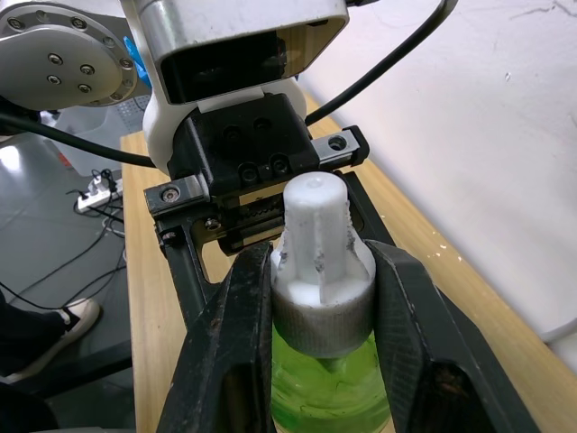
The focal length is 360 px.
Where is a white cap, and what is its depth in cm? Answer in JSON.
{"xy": [323, 265], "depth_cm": 7.6}
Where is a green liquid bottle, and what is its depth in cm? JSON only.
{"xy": [335, 396], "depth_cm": 9.7}
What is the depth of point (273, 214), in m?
0.138
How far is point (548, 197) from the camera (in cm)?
27.0
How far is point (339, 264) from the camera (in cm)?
7.7
